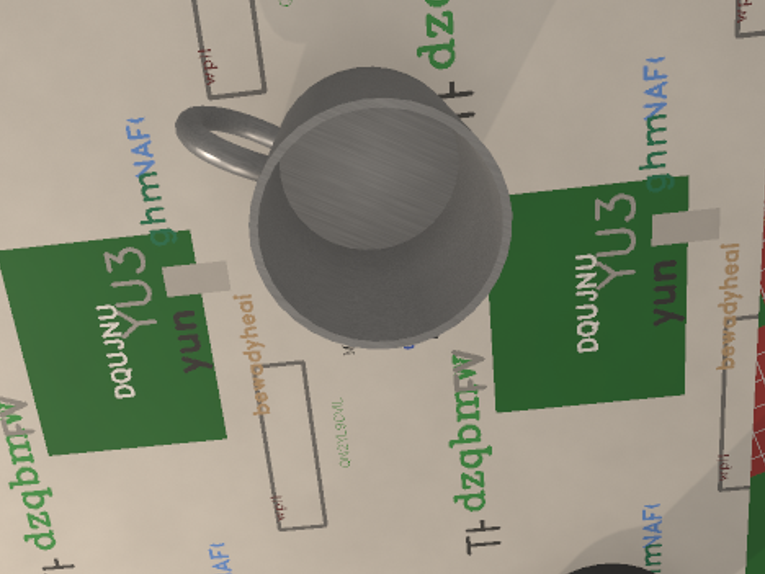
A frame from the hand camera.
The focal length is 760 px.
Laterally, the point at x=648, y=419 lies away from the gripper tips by 16 centimetres to the right.
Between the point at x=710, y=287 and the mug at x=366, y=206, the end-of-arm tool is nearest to the mug at x=366, y=206.
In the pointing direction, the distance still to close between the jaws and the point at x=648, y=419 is 27 centimetres.
